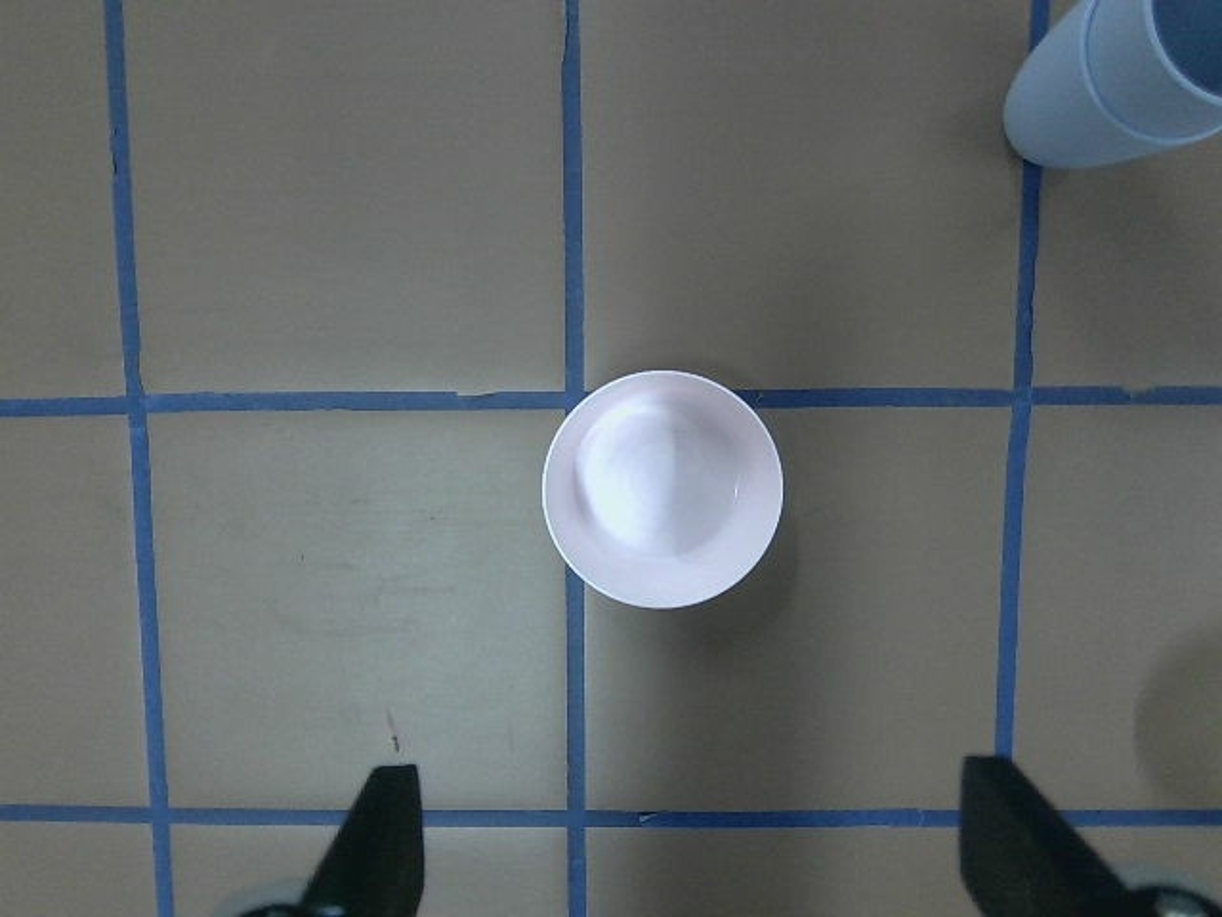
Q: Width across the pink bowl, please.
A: ~119 mm.
